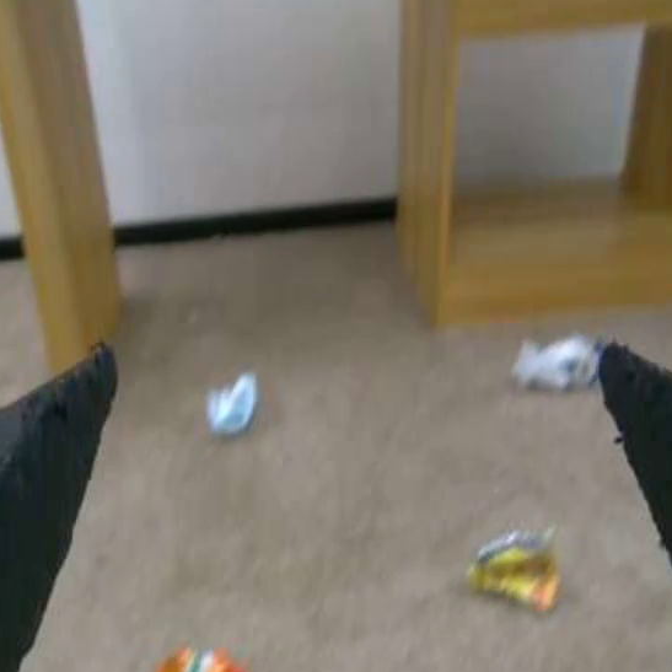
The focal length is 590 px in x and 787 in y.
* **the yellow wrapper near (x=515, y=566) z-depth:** 65.5 cm
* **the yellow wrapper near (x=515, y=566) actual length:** 9.9 cm
